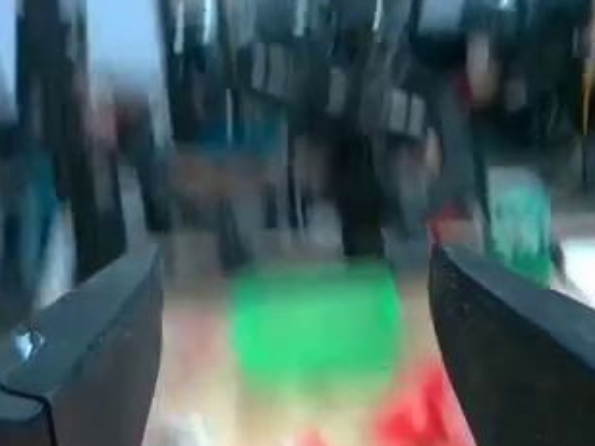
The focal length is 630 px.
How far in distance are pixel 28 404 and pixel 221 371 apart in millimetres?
571

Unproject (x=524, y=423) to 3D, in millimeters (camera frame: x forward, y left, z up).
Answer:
(83, -28, -25)

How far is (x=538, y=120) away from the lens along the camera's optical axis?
3996 mm

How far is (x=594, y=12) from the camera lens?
3.817 meters

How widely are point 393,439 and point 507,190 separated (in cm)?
29.1

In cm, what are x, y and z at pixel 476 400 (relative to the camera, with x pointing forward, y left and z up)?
(9.5, -2.6, -2.5)

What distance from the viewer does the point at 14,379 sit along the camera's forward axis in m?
0.061

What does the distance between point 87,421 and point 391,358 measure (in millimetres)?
503

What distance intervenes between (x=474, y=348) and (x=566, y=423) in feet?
0.069

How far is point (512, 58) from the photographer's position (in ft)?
12.715

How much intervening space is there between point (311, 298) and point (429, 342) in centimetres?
12.1

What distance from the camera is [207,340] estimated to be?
2.254 ft

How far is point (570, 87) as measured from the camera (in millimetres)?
3930

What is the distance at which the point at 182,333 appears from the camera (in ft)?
2.360

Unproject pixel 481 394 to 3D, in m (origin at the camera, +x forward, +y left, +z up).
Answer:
(0.093, -0.026, -0.024)

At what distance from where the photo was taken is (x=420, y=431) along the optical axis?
48.4cm

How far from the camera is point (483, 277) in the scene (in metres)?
0.093
